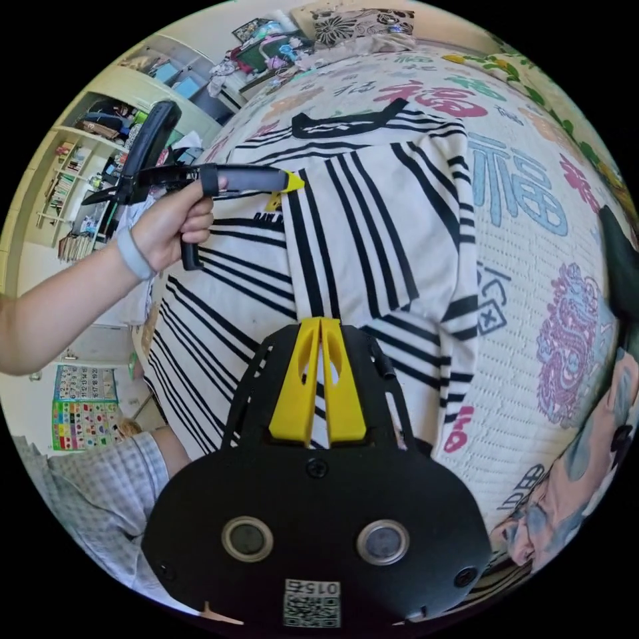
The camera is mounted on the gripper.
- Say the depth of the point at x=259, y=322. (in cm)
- The depth is 18.4 centimetres.
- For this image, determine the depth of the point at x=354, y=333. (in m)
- The depth is 0.102 metres.
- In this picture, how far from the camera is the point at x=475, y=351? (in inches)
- Maybe 4.2 inches.
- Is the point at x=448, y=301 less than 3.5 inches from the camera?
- No
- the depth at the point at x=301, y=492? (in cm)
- 3.8 centimetres.
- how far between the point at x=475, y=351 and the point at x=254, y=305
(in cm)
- Around 20.2 centimetres.
